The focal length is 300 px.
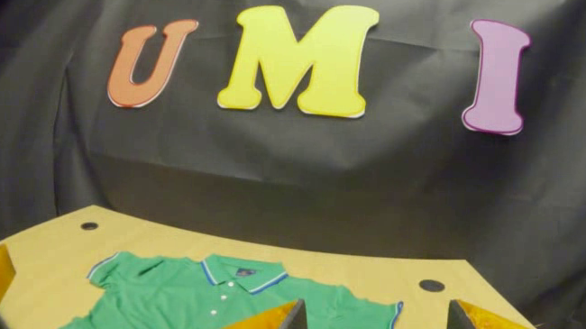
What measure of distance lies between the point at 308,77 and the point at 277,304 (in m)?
0.52

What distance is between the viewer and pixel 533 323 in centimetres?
46.5

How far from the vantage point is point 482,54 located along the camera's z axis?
1.627 feet

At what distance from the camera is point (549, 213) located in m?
0.47

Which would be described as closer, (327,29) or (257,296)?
(257,296)

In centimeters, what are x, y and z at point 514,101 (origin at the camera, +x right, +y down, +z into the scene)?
(46.4, -16.8, 47.7)

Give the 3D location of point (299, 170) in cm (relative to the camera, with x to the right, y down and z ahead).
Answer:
(1.4, 1.5, 62.9)

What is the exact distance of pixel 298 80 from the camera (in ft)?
2.06

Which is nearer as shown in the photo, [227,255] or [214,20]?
[227,255]

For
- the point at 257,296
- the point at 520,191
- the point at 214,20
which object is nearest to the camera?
the point at 257,296

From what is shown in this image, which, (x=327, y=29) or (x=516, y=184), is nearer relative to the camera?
(x=516, y=184)

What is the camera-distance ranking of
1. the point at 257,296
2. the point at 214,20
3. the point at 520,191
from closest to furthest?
the point at 257,296, the point at 520,191, the point at 214,20

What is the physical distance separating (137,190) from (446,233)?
2.710 ft

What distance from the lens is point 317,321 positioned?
0.39 meters

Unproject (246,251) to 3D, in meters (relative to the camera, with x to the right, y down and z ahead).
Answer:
(-0.120, 0.226, 0.657)

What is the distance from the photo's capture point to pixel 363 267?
59.7cm

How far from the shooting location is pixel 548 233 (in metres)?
0.47

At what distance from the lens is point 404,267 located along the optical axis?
588mm

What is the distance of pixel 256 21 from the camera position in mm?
658

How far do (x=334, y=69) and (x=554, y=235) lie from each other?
2.301 ft

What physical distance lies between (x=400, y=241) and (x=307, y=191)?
25.7 cm

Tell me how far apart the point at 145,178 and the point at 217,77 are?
0.35 meters

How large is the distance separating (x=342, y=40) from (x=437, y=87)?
250 millimetres
